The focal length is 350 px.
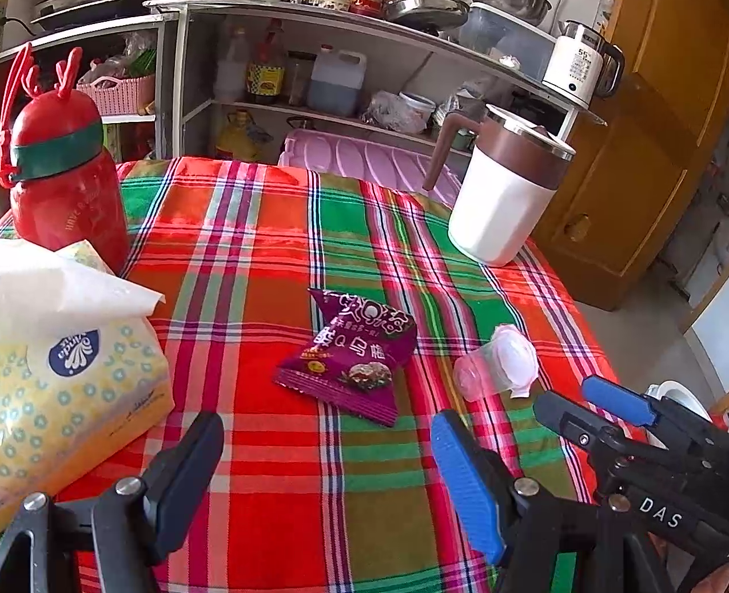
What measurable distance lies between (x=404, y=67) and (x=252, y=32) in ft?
1.699

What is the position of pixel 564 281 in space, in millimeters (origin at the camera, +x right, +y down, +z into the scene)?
(836, -76, 1304)

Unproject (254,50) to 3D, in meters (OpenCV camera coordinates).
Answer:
(-0.296, -0.732, 0.812)

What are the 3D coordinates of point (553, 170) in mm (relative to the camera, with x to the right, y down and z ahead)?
(161, -107, 253)

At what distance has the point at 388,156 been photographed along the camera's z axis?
1.001 meters

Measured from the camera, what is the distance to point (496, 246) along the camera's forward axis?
30.4 cm

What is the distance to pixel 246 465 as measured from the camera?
13.7cm

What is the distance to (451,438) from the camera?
9.9cm

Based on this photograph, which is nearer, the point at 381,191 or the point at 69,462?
the point at 69,462

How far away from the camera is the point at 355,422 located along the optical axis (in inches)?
6.60

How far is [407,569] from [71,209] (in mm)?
252

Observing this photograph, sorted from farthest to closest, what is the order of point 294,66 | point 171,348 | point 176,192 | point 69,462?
point 294,66
point 176,192
point 171,348
point 69,462

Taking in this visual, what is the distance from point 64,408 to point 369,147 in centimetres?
106.6

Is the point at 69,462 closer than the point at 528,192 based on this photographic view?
Yes

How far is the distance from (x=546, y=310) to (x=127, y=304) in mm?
318

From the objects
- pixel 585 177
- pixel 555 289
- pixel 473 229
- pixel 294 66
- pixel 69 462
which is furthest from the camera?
pixel 585 177

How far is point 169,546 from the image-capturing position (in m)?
0.053

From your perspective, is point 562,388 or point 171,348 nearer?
point 171,348

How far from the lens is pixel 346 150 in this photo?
0.954 metres

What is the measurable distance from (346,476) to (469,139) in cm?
115.8

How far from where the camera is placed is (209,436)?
91 mm

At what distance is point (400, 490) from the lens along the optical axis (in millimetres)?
149

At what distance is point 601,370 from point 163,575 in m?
0.345
